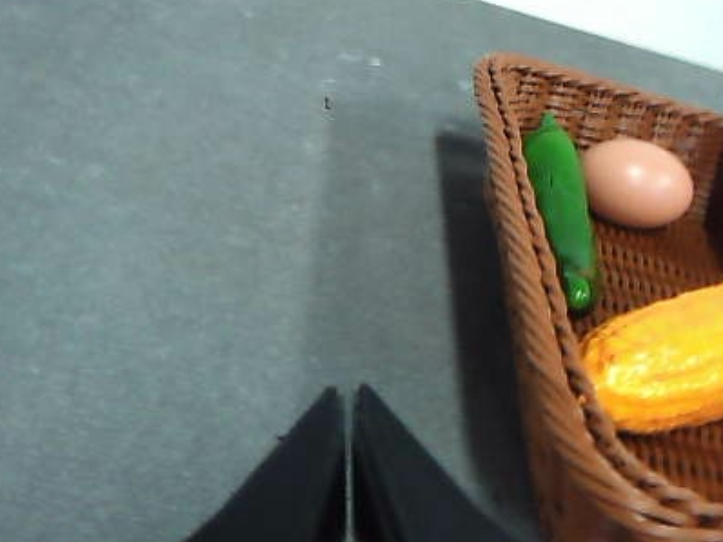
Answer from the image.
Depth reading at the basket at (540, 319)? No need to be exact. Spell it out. Twenty-six centimetres
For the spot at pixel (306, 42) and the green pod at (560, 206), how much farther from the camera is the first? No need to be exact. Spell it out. Seventeen centimetres
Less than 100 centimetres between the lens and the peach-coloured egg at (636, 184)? Yes
